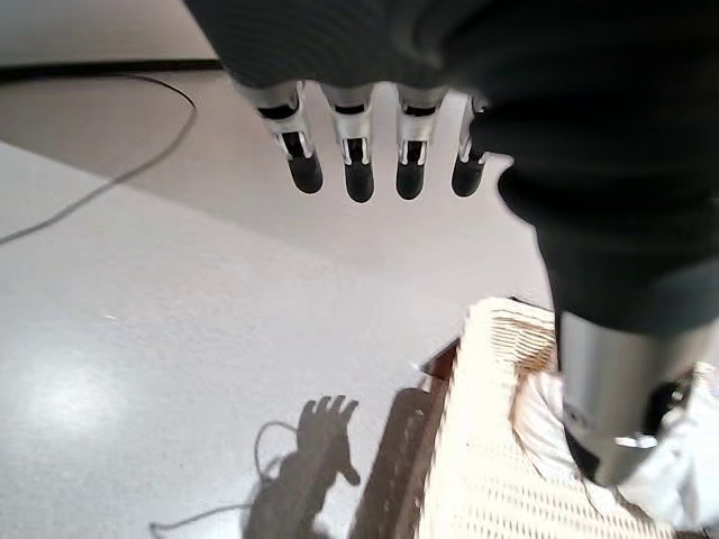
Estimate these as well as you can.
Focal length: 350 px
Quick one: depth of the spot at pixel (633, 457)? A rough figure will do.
12cm
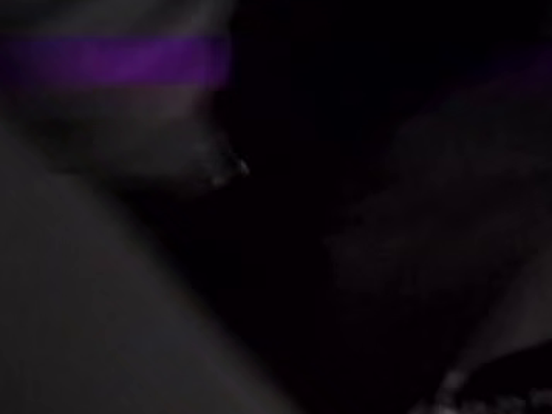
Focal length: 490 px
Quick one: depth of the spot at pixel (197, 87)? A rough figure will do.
7cm
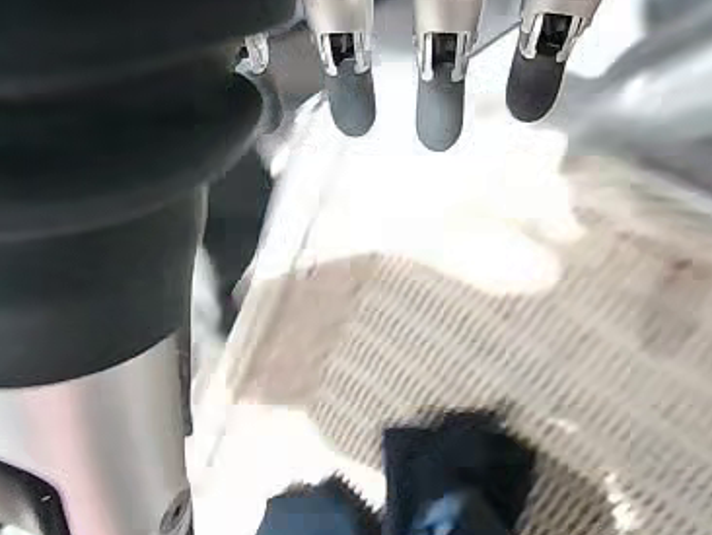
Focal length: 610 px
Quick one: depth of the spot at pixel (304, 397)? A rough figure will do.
39cm
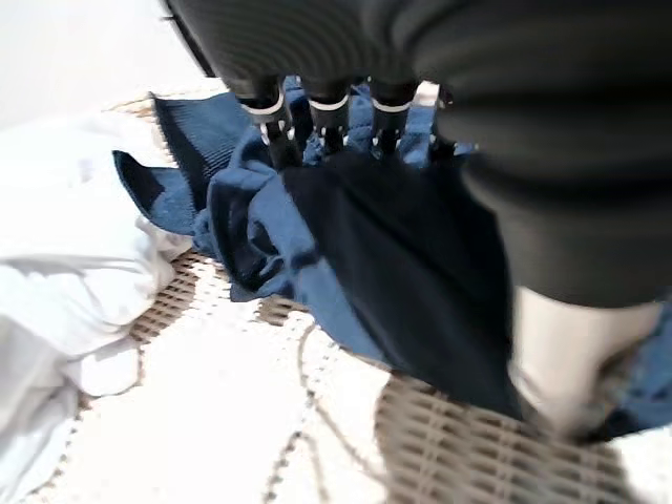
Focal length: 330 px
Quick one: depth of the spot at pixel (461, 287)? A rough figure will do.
12cm
